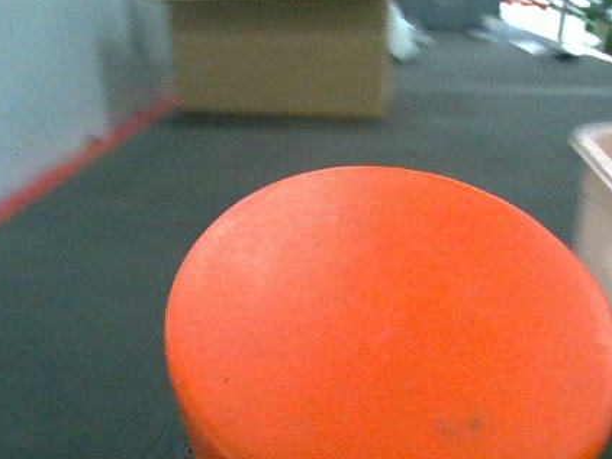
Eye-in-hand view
* **range to the orange cylindrical capacitor at <393, 346> (millimeters):** 59
* **distance camera to the spot at pixel <242, 261> (millimeters):** 66
* **distance from the orange cylindrical capacitor at <393, 346> to the spot at pixel <112, 358> (millimeters):** 480
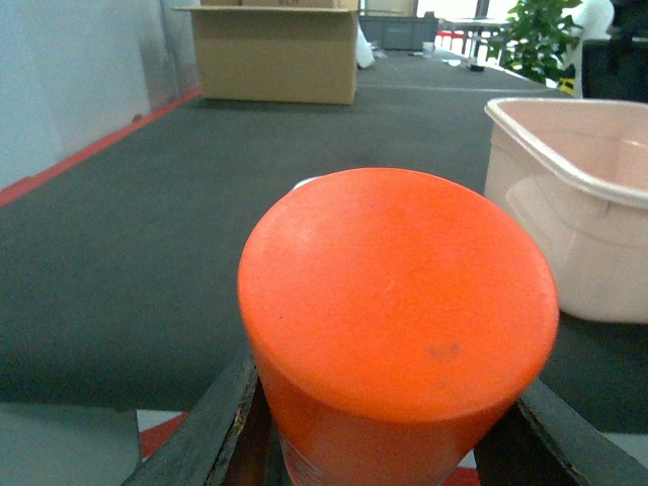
* **range to the spot at pixel <496, 163> (millimeters):** 520
* **distance camera to the spot at pixel <362, 469> (millimeters):** 66
* **distance from the box at <577, 203> to the capacitor at <397, 303> (millimeters):** 339
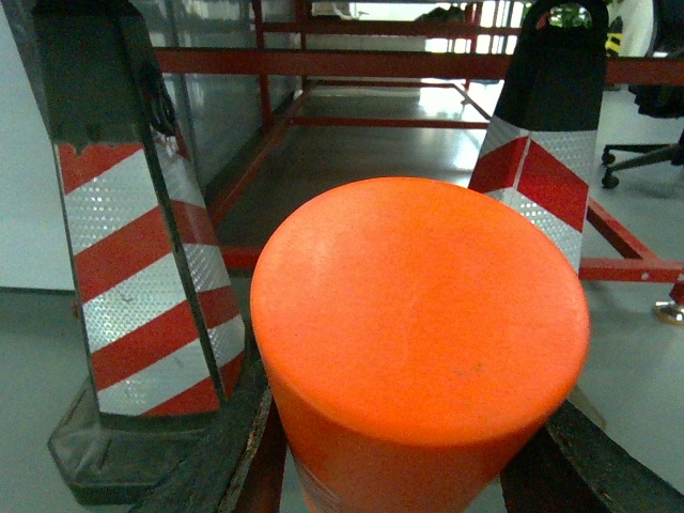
* **range to the spot at pixel <584, 120> (millimeters):** 534
* **distance camera to the orange cylinder at <419, 343> (millimeters):** 59
* **distance from the orange cylinder at <419, 343> to the spot at pixel <122, 490> (millimeters):** 729
